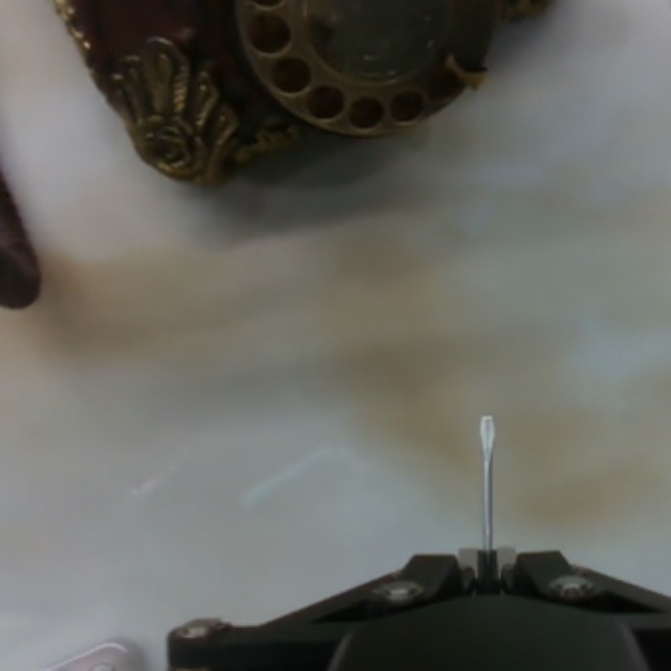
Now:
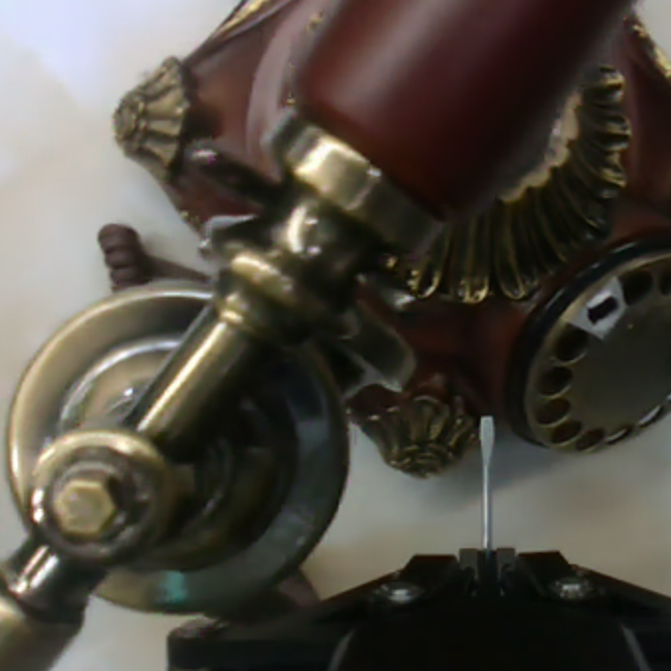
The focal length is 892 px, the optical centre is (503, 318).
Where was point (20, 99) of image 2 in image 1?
out of view
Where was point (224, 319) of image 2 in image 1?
out of view
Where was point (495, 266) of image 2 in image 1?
out of view
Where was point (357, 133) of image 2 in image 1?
out of view
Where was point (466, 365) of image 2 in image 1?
[207, 3]
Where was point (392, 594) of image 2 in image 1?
on the gripper
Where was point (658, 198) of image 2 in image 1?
out of view
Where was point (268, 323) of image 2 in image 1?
out of view
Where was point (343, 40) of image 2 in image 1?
out of view
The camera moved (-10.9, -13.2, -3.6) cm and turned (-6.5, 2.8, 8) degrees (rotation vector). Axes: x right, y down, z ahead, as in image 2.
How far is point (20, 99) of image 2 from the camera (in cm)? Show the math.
Same point in image 1: out of view, so can't triangulate
Depth: about 35.2 cm
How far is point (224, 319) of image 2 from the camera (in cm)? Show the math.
Same point in image 1: out of view, so can't triangulate
Depth: about 12.4 cm
